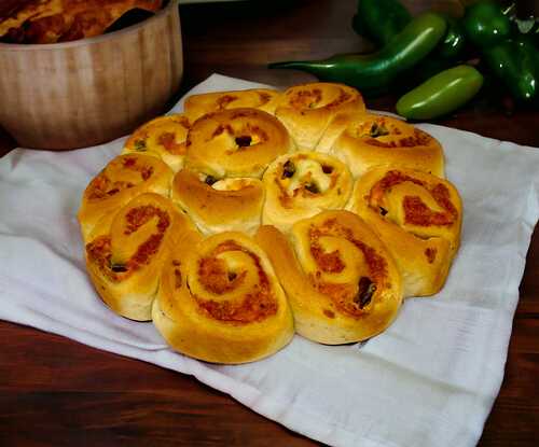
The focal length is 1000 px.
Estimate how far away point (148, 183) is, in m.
0.677
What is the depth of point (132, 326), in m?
0.634
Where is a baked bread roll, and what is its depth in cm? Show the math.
Location: (335, 277)
Endpoints: (270, 225), (383, 330)
Span in pixels = √((383 - 270)² + (330 - 225)²) = 154 px
Physical span ≈ 9.5 cm
Depth = focal length · physical span / span in pixels = 1000 · 9.5 / 154 = 61.7 cm
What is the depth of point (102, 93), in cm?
75.8
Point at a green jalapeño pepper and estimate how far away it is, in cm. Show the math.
Location: (381, 60)
Endpoints: (271, 67), (443, 35)
Span in pixels = √((443 - 271)² + (67 - 35)²) = 175 px
Physical span ≈ 15.5 cm
Depth = focal length · physical span / span in pixels = 1000 · 15.5 / 175 = 88.6 cm
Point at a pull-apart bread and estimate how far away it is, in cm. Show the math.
Location: (270, 221)
Endpoints: (85, 240), (460, 201)
Span in pixels = √((460 - 85)² + (240 - 201)²) = 377 px
Physical span ≈ 24.6 cm
Depth = focal length · physical span / span in pixels = 1000 · 24.6 / 377 = 65.3 cm
